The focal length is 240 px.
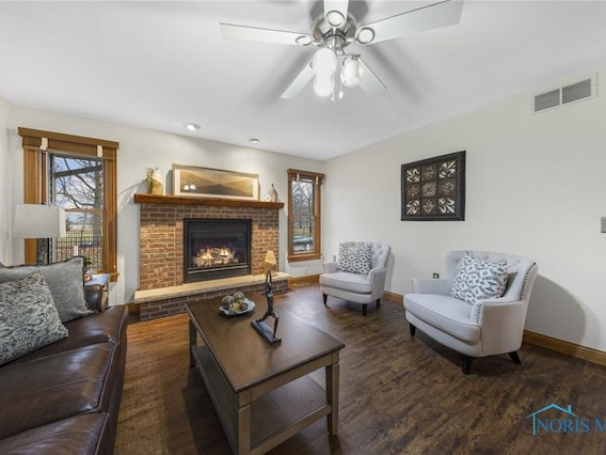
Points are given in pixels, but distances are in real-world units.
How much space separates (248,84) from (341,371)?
2.58m

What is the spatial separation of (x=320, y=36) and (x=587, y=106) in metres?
2.38

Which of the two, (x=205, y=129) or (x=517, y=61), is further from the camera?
(x=205, y=129)

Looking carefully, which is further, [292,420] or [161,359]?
[161,359]

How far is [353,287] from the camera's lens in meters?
3.06

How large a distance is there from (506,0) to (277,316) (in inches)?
91.4

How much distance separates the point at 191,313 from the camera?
182cm

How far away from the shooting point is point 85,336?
143 cm

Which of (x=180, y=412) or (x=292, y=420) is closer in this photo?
(x=292, y=420)

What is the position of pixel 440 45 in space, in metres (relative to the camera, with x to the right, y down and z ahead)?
(0.98, -1.30, 1.73)

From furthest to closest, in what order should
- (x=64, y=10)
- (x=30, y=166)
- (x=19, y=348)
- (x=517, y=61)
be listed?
(x=30, y=166) > (x=517, y=61) > (x=64, y=10) > (x=19, y=348)

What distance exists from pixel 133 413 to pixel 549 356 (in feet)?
10.7

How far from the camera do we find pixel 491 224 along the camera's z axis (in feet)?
8.63

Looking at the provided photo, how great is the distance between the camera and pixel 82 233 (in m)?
2.97

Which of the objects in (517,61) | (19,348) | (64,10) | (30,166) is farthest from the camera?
(30,166)

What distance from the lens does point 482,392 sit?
1.67 metres

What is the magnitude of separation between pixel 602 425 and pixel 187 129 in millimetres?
4528

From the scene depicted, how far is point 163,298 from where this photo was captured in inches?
117

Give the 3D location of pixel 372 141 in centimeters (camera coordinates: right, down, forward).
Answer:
(110, -135, 382)

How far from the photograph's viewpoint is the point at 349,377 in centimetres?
183

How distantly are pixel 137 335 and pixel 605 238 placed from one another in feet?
14.2

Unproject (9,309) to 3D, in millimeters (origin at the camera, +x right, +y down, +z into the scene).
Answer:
(-1451, 403, 1211)

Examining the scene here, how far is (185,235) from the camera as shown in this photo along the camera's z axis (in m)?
3.50
